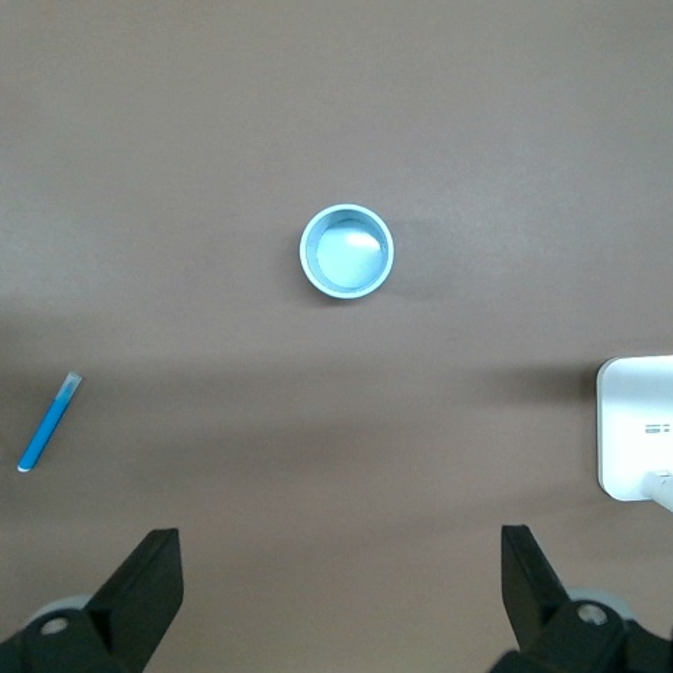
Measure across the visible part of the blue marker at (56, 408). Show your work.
True size ≈ 13.3 cm
Edge pixels: (22, 471), (76, 374)
Size in pixels = √((76 - 22)² + (471 - 374)²) = 111 px
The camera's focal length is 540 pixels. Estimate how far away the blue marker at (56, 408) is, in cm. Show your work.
Depth = focal length × true size / size in pixels = 540 × 13.3 / 111 = 64.7 cm
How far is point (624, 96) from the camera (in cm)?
60.1
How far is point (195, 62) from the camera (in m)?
0.602
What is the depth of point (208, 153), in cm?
61.2
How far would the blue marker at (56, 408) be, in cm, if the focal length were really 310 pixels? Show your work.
Depth = focal length × true size / size in pixels = 310 × 13.3 / 111 = 37.1 cm
